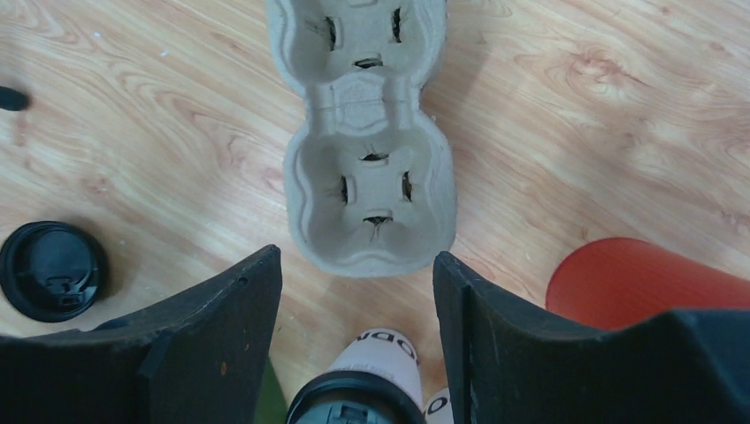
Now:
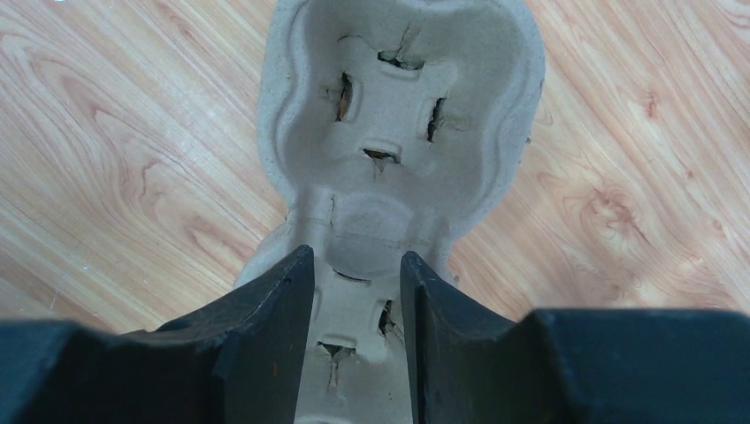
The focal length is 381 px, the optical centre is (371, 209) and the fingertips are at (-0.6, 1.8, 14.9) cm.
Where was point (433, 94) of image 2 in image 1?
[390, 7]
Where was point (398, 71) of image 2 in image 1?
[361, 1]
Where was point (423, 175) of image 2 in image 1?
[401, 68]
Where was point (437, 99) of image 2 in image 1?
[394, 10]
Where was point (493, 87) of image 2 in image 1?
out of view
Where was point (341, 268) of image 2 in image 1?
[363, 153]
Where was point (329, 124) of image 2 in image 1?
[326, 54]
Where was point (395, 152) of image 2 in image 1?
[377, 58]
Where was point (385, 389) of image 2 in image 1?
[417, 235]
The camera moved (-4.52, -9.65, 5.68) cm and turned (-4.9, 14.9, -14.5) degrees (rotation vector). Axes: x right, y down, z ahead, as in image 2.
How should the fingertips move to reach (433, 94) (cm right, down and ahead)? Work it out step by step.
Same point in image 1: (390, 7)
Lens distortion: small
With the camera's turn undone = (390, 7) rotated by (4.9, -14.9, 14.5) degrees = (347, -38)
Parallax in y = -38 − 94 = -132 px
Pixels from centre = -38 − 209 = -247 px
Depth = (focal length × move down − pixels from centre × move ahead) / parallax = (381 × (-9.65) − (-247) × 5.68) / (-132) = (-3676.65 − (-1402.96)) / (-132) = -2273.69 / (-132) = 17.2 cm
Right of the camera = (x − centre x) × depth / focal length = (433 − 371) × 17.2 / 381 = 2.8 cm
Down from the camera = (y − centre y) × depth / focal length = (94 − 209) × 17.2 / 381 = -5.2 cm
Offset = (right, down, depth) − fingertips = (2.8, -5.2, 17.2) − (-0.6, 1.8, 14.9) = (3.4, -7.0, 2.3) cm
Between the fingers? no
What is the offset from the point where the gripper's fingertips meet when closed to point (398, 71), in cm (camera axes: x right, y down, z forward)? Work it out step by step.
Same point in image 1: (361, 1)
Lens distortion: small
With the camera's turn undone = (361, 1) rotated by (4.9, -14.9, 14.5) degrees = (319, -57)
Parallax in y = -57 − 71 = -128 px
Pixels from centre = -57 − 209 = -266 px
Depth = (focal length × move down − pixels from centre × move ahead) / parallax = (381 × (-9.65) − (-266) × 5.68) / (-128) = (-3676.65 − (-1510.88)) / (-128) = -2165.77 / (-128) = 16.9 cm
Right of the camera = (x − centre x) × depth / focal length = (398 − 371) × 16.9 / 381 = 1.2 cm
Down from the camera = (y − centre y) × depth / focal length = (71 − 209) × 16.9 / 381 = -6.1 cm
Offset = (right, down, depth) − fingertips = (1.2, -6.1, 16.9) − (-0.6, 1.8, 14.9) = (1.8, -7.9, 2.0) cm
Between the fingers? no
